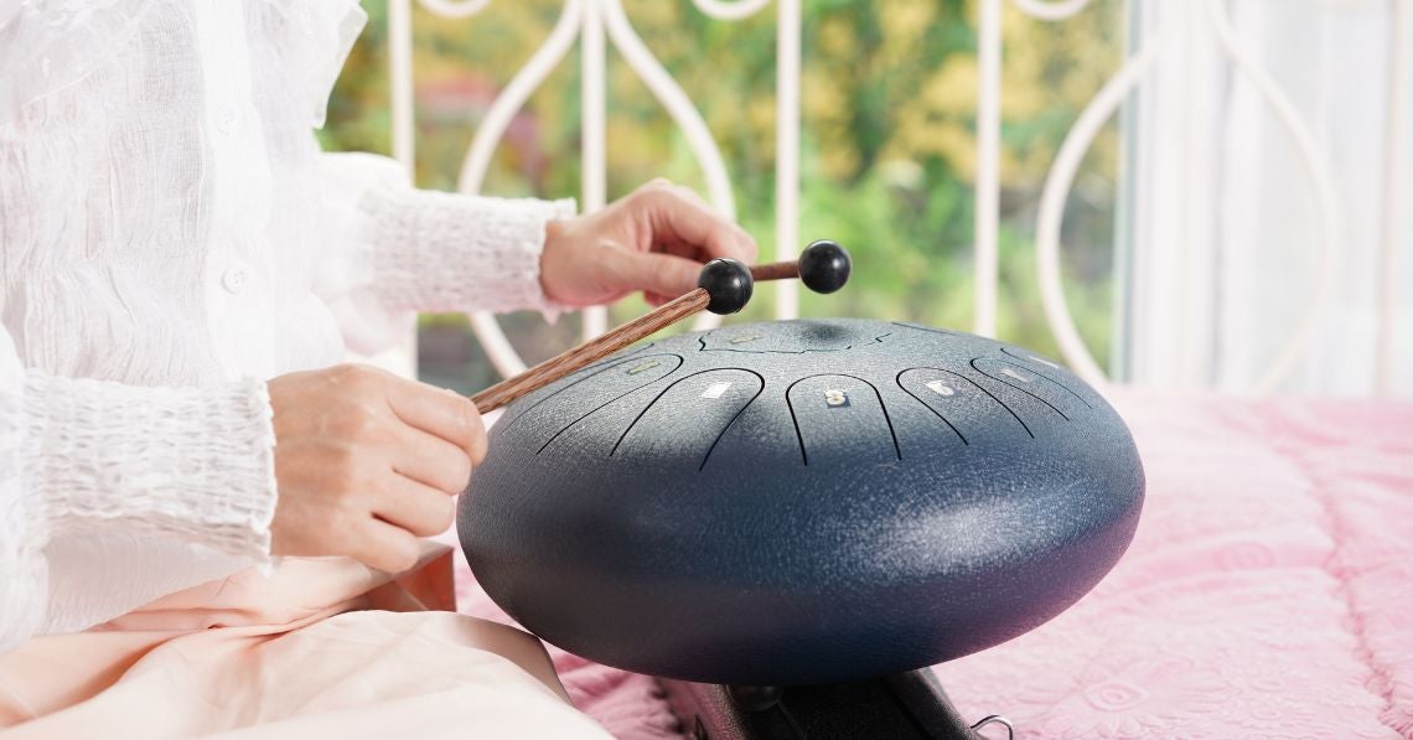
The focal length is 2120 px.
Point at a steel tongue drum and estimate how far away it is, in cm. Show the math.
Pixel: (803, 498)
Edge pixels: (457, 521), (1142, 482)
Apparent size = √((1142 − 457)² + (521 − 482)²) = 686 px
True size ≈ 29.0 cm
Distance from the camera = focal length × true size ÷ apparent size = 2120 × 29.0 ÷ 686 = 89.6 cm
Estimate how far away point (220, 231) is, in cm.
97.3
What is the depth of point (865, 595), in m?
0.868
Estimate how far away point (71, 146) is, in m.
0.928
